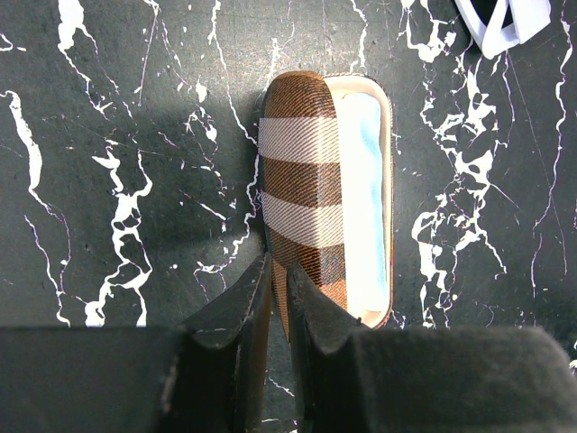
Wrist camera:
I want to know how far the brown plaid case at (x=302, y=199) is from the camera. [cm]
Answer: It's roughly 13.4 cm from the lens.
What distance separates the surface at (x=526, y=34) from the camera? [cm]
Answer: About 19.1 cm from the camera.
How much larger is the depth of the surface at (x=170, y=300) than that of the surface at (x=180, y=115)? [cm]
Answer: Close to 3.0 cm.
What distance is the surface at (x=239, y=162) from the camera at? [cm]
Answer: Close to 20.3 cm.
Distance from the light blue cloth at (x=365, y=180) to the brown plaid case at (x=302, y=199)? [cm]
Answer: Roughly 8.5 cm in a straight line.
Which is the far one, the light blue cloth at (x=365, y=180) or the surface at (x=160, y=48)?
Answer: The light blue cloth at (x=365, y=180) is farther.
